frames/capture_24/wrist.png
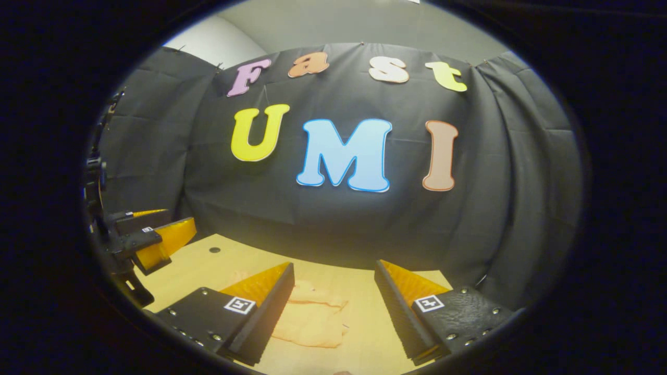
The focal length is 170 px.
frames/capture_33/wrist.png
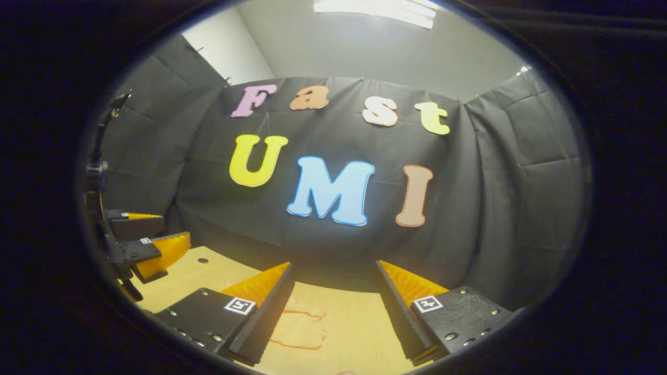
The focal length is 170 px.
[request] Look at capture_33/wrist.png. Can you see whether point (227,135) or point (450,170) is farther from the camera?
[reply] Point (227,135)
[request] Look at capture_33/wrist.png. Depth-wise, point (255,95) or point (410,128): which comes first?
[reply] Point (410,128)
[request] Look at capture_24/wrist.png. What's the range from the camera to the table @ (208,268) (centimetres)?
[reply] 41 cm
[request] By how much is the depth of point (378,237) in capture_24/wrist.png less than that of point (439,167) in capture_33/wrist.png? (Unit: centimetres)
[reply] 11 cm
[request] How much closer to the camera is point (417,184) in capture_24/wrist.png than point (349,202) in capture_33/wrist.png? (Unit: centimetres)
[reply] 14 cm
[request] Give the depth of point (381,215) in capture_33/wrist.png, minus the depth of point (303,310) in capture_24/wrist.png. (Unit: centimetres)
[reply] 32 cm
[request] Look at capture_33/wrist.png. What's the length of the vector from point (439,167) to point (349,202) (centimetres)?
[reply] 47 cm
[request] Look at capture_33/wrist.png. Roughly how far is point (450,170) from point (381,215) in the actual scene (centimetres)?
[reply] 44 cm
